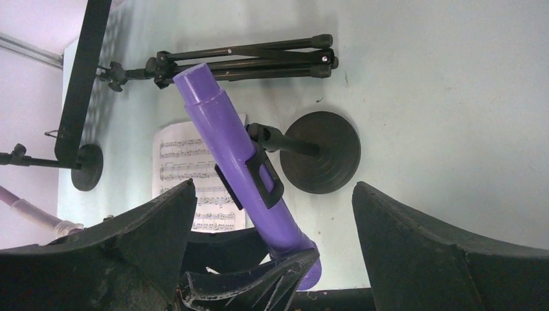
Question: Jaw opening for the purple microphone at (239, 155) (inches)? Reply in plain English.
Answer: In reality, the purple microphone at (239, 155) is 1.4 inches wide.

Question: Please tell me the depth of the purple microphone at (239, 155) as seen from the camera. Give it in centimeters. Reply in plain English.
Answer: The camera is separated from the purple microphone at (239, 155) by 20.6 centimeters.

